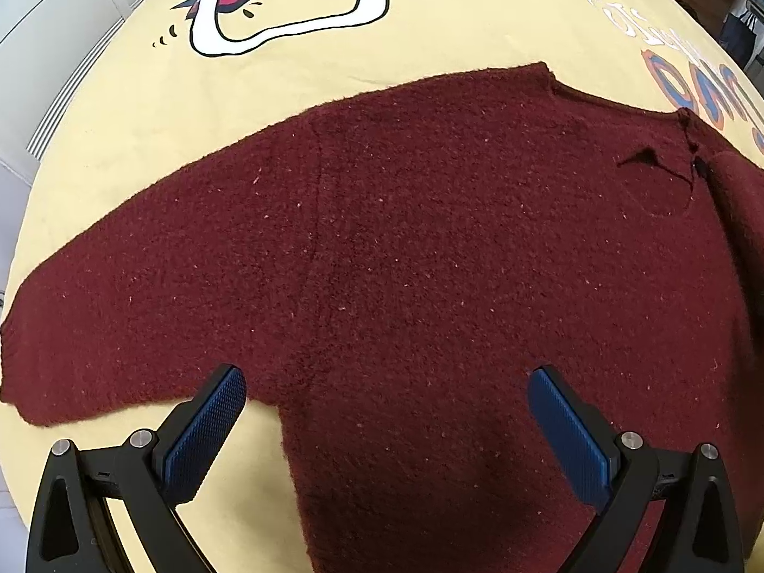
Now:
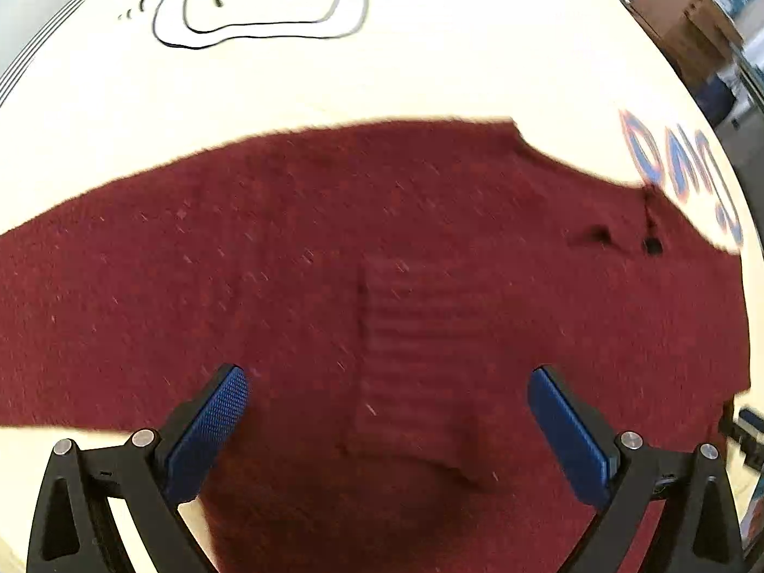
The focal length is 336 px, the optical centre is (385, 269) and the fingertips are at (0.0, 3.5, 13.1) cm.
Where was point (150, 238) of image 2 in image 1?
[225, 207]
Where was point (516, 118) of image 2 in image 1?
[547, 62]
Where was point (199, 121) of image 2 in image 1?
[260, 108]
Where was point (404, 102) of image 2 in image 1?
[443, 63]
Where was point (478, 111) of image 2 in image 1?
[513, 63]
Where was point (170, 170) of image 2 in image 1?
[239, 147]
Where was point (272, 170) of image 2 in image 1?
[336, 130]
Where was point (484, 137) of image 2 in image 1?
[521, 80]
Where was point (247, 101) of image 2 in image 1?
[301, 85]
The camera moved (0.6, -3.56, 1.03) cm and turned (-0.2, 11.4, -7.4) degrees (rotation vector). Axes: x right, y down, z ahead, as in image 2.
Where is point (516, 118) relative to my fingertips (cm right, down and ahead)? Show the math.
Same point in image 1: (547, 62)
Lens distortion: too large to triangulate
Depth ≈ 23.4 cm
Right of the camera ≈ 10.5 cm
Down from the camera ≈ -12.1 cm
Offset = (right, down, depth) - fingertips = (10.5, -12.1, 23.4) - (0.0, 3.5, 13.1) = (10.5, -15.6, 10.3) cm
Would the fingertips close on that exact spot? no
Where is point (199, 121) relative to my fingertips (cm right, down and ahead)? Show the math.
Same point in image 1: (260, 108)
Lens distortion: noticeable, but triangulation still works here
With the camera's turn undone = (260, 108) rotated by (0.2, -11.4, 7.4) degrees = (202, 70)
Parallax in y = 70 - 121 = -51 px
Pixels from centre = 70 - 269 = -199 px
Depth = (focal length * move down - pixels from centre * move ahead) / parallax = (336 * (-3.56) - (-199) * 1.03) / (-51) = (-1196.16 - (-204.97)) / (-51) = -991.19 / (-51) = 19.4 cm
Right of the camera ≈ -13.1 cm
Down from the camera ≈ -10.4 cm
Offset = (right, down, depth) - fingertips = (-13.1, -10.4, 19.4) - (0.0, 3.5, 13.1) = (-13.1, -13.9, 6.3) cm
Would the fingertips close on that exact spot? no
